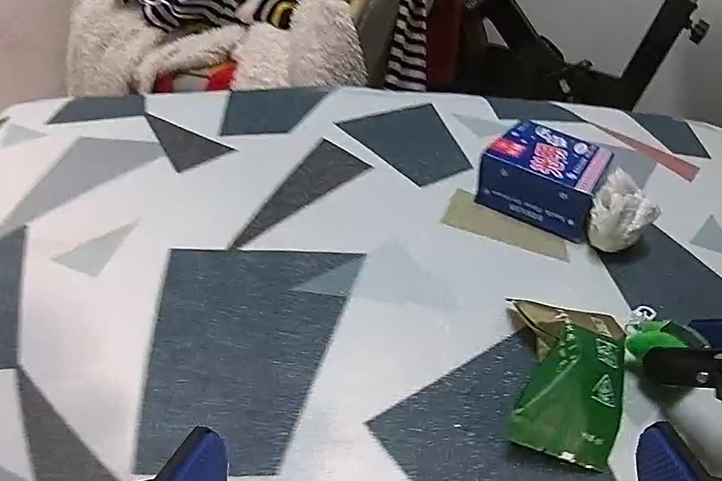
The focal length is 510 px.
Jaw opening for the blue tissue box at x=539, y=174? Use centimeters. It's about 7.8 cm across.
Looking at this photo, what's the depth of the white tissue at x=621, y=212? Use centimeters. Maybe 30.7 cm.
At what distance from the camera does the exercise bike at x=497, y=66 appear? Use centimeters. The exercise bike at x=497, y=66 sits about 106.4 cm away.
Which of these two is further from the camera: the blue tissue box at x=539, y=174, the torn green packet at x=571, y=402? The blue tissue box lies farther out.
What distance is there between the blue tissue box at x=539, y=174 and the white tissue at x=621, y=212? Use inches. Approximately 2.3 in.
